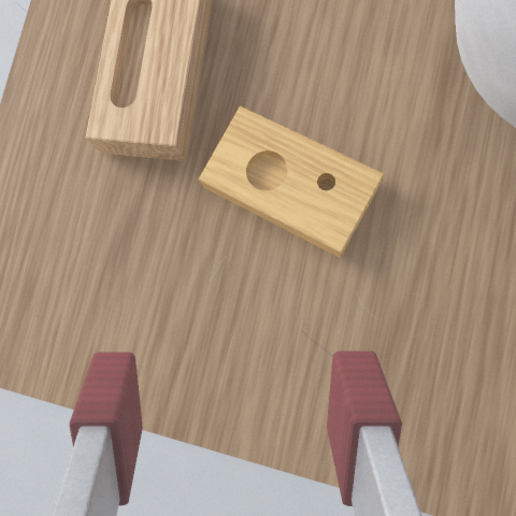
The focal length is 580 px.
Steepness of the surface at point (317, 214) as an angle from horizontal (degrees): 0
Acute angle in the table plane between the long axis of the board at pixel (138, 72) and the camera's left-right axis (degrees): 82
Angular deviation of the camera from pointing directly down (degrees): 11
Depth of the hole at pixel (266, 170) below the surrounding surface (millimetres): 6
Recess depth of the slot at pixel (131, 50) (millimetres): 7
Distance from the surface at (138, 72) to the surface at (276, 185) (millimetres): 80
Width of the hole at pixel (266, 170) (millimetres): 17
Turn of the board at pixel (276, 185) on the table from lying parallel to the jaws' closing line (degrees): 30
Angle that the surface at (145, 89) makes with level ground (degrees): 0
